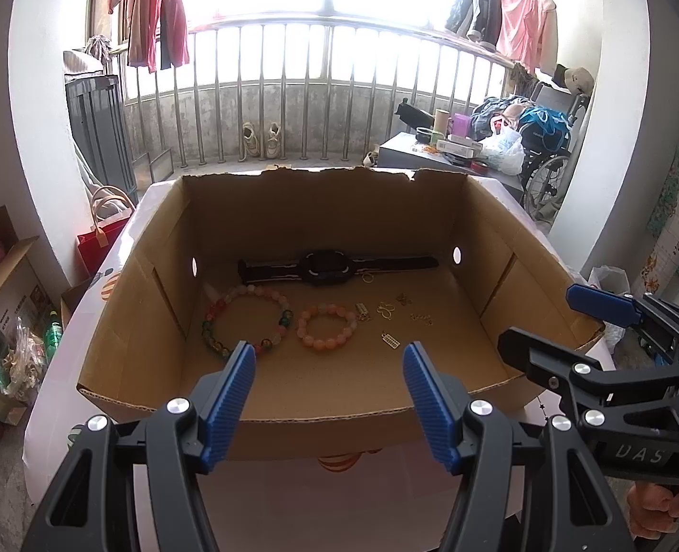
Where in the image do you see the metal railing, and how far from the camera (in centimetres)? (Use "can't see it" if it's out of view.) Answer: column 325, row 97, 169 centimeters
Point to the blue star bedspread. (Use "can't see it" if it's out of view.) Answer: can't see it
